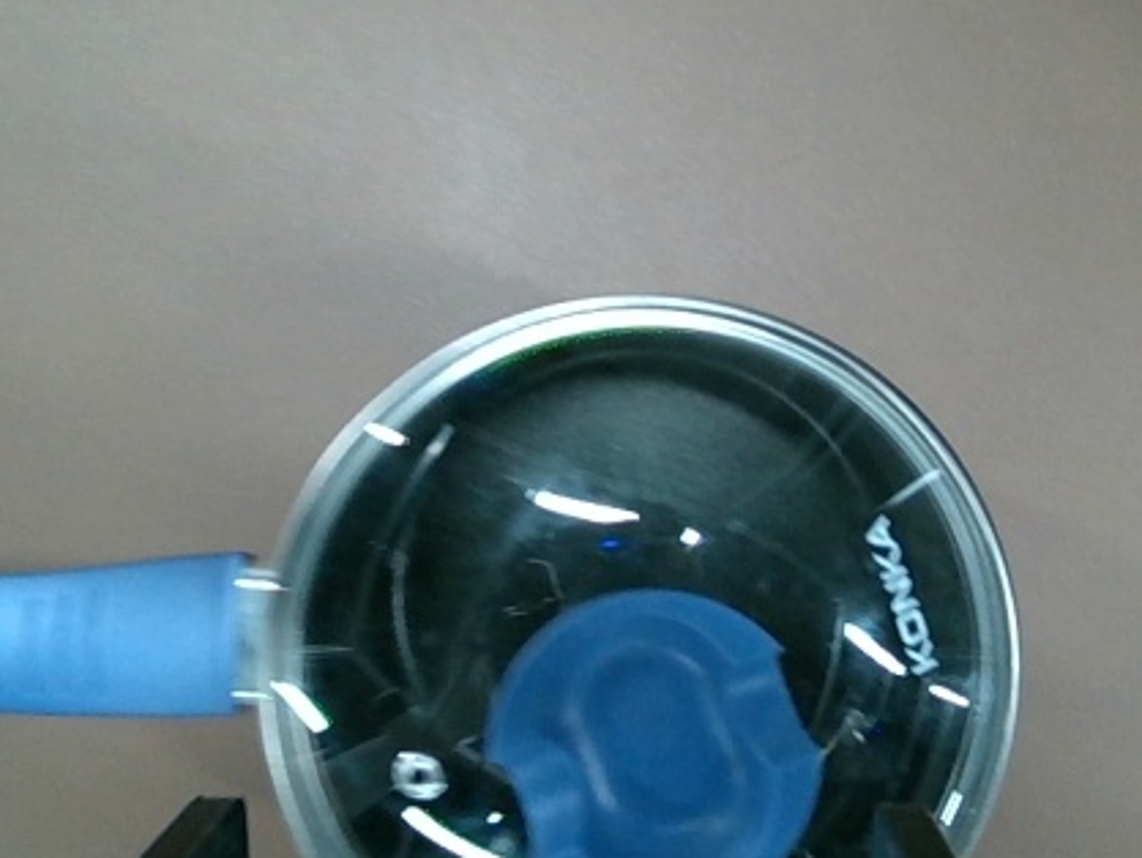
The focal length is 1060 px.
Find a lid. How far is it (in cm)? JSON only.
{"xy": [643, 602], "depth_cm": 19.2}
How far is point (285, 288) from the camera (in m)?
0.319
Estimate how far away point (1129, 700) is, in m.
0.334
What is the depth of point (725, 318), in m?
0.234
